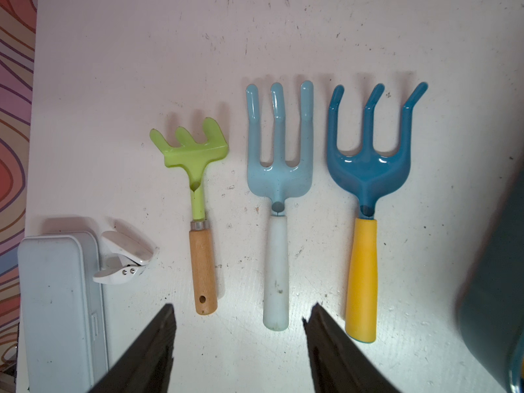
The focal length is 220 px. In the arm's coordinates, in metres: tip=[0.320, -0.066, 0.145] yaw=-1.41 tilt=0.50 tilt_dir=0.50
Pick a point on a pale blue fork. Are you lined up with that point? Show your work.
Pale blue fork: pixel (277, 272)
Spot straight below the gripper: (263, 245)
Error right in the picture ≈ 0.014 m
Error up in the picture ≈ -0.019 m
Picture right, in the arm's axes = (cos(yaw), sin(yaw)) = (cos(-1.41), sin(-1.41)) = (0.160, -0.987)
Picture up, in the arm's axes = (-sin(yaw), cos(yaw)) = (0.987, 0.160)
Move = error right * picture right + error up * picture up = 0.014 * (0.160, -0.987) + (-0.019) * (0.987, 0.160) = (-0.017, -0.017) m
Goal = tip + move = (0.320, -0.066) + (-0.017, -0.017) = (0.303, -0.083) m
Distance to move = sqrt((-0.017)^2 + (-0.017)^2) = 0.024 m
Lined up (within 0.02 m)? 0.024 >= 0.02, so no
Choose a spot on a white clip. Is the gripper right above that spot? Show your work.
White clip: pixel (125, 259)
Spot straight below the gripper: (263, 245)
Error right in the picture ≈ -0.146 m
Error up in the picture ≈ -0.015 m
Picture right, in the arm's axes = (cos(yaw), sin(yaw)) = (cos(-1.41), sin(-1.41)) = (0.160, -0.987)
Picture up, in the arm's axes = (-sin(yaw), cos(yaw)) = (0.987, 0.160)
Move = error right * picture right + error up * picture up = -0.146 * (0.160, -0.987) + (-0.015) * (0.987, 0.160) = (-0.038, 0.142) m
Goal = tip + move = (0.320, -0.066) + (-0.038, 0.142) = (0.282, 0.076) m
Distance to move = sqrt((-0.038)^2 + 0.142^2) = 0.147 m
Lined up (within 0.02 m)? 0.147 >= 0.02, so no
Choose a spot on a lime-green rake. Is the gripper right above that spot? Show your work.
Lime-green rake: pixel (202, 265)
Spot straight below the gripper: (263, 245)
Error right in the picture ≈ -0.060 m
Error up in the picture ≈ -0.017 m
Picture right, in the arm's axes = (cos(yaw), sin(yaw)) = (cos(-1.41), sin(-1.41)) = (0.160, -0.987)
Picture up, in the arm's axes = (-sin(yaw), cos(yaw)) = (0.987, 0.160)
Move = error right * picture right + error up * picture up = -0.060 * (0.160, -0.987) + (-0.017) * (0.987, 0.160) = (-0.026, 0.056) m
Goal = tip + move = (0.320, -0.066) + (-0.026, 0.056) = (0.294, -0.010) m
Distance to move = sqrt((-0.026)^2 + 0.056^2) = 0.062 m
Lined up (within 0.02 m)? 0.062 >= 0.02, so no
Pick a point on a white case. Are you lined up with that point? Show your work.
White case: pixel (61, 306)
Spot straight below the gripper: (263, 245)
Error right in the picture ≈ -0.222 m
Error up in the picture ≈ -0.065 m
Picture right, in the arm's axes = (cos(yaw), sin(yaw)) = (cos(-1.41), sin(-1.41)) = (0.160, -0.987)
Picture up, in the arm's axes = (-sin(yaw), cos(yaw)) = (0.987, 0.160)
Move = error right * picture right + error up * picture up = -0.222 * (0.160, -0.987) + (-0.065) * (0.987, 0.160) = (-0.100, 0.209) m
Goal = tip + move = (0.320, -0.066) + (-0.100, 0.209) = (0.220, 0.143) m
Distance to move = sqrt((-0.100)^2 + 0.209^2) = 0.232 m
Lined up (within 0.02 m)? 0.232 >= 0.02, so no
